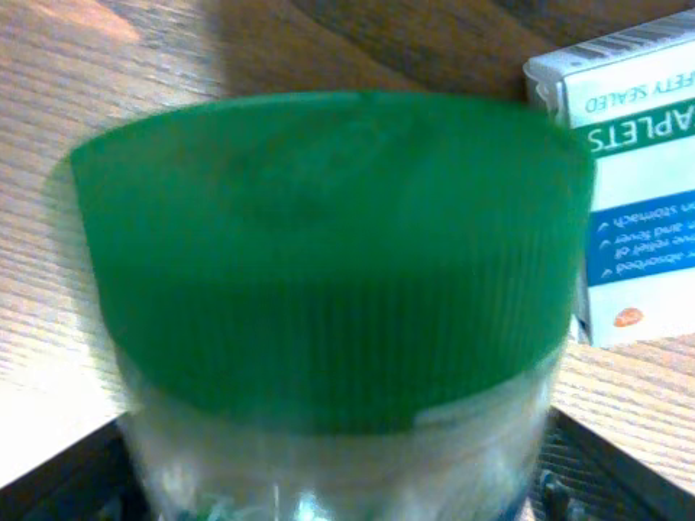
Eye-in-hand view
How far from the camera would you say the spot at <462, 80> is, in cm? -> The camera is separated from the spot at <462, 80> by 9.2cm.
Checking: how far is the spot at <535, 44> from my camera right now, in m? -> In this image, the depth of the spot at <535, 44> is roughly 0.088m.
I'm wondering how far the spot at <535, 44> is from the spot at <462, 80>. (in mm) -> Straight-line distance, the spot at <462, 80> to the spot at <535, 44>: 14mm.
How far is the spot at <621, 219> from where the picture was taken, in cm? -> In this image, the depth of the spot at <621, 219> is roughly 7.8cm.
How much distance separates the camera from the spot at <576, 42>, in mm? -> In camera coordinates, the spot at <576, 42> has a depth of 86mm.
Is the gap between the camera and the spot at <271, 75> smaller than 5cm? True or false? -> False.
